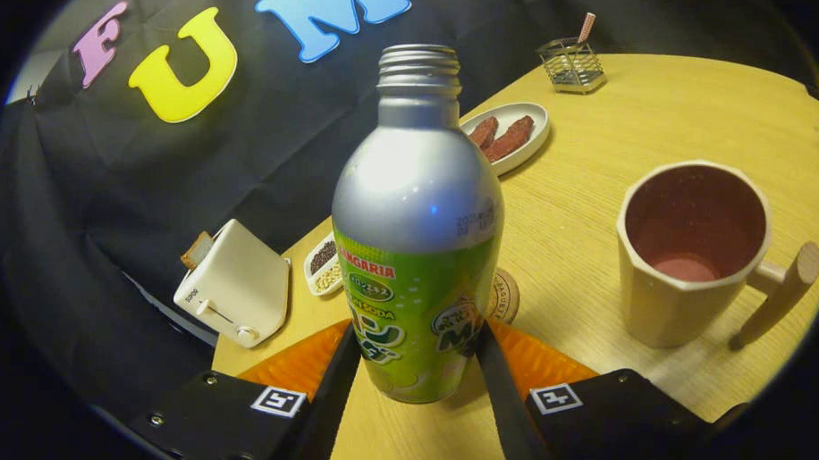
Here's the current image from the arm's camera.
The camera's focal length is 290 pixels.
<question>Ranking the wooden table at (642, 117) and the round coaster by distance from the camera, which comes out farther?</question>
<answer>The wooden table.</answer>
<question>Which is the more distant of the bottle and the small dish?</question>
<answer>The small dish.</answer>
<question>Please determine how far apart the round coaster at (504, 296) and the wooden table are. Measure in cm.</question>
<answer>33 cm.</answer>
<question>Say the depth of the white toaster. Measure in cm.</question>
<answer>33 cm.</answer>
